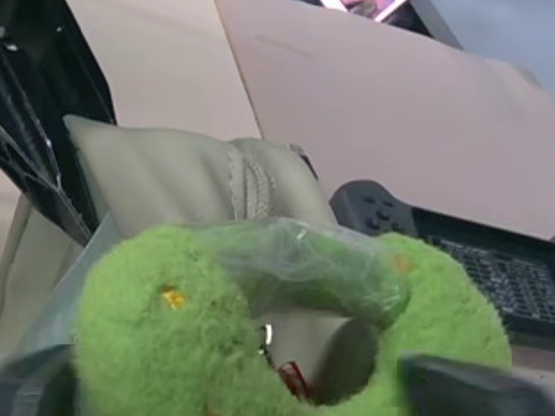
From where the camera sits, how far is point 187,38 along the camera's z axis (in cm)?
56.4

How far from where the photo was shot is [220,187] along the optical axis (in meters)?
0.157

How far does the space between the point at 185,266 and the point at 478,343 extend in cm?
5.0

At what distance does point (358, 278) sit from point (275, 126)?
1.364 ft

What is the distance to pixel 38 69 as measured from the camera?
18.3cm

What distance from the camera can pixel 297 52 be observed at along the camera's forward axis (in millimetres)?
629

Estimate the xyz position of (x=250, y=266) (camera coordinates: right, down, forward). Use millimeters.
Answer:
(-4, 9, 105)

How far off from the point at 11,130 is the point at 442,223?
0.361 meters

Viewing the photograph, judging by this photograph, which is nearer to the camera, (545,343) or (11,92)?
(11,92)

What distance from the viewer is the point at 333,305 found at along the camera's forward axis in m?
0.114

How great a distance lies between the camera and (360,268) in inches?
4.50

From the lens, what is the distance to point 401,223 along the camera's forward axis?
1.451ft

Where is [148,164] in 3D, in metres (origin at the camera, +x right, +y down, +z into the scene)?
(-0.029, -0.010, 0.157)

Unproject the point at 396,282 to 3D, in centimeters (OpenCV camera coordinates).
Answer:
(1.9, 1.2, 11.6)

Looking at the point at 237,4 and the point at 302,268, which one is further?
the point at 237,4

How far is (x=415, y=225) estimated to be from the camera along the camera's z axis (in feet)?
1.536

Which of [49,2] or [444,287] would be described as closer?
[444,287]

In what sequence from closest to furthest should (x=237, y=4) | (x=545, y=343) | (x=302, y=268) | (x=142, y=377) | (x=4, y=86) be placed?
1. (x=142, y=377)
2. (x=302, y=268)
3. (x=4, y=86)
4. (x=545, y=343)
5. (x=237, y=4)

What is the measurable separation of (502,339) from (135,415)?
65 millimetres

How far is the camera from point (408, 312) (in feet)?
0.379

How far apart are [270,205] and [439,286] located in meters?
0.053

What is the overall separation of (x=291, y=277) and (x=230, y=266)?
1.1 centimetres

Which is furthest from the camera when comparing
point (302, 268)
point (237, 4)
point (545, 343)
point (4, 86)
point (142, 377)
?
point (237, 4)
